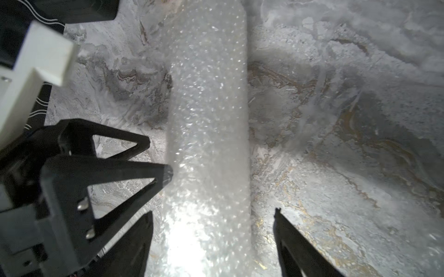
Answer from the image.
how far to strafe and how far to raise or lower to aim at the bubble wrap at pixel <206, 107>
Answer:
11 mm left, 42 mm up
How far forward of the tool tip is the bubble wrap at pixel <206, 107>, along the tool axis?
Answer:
89 mm
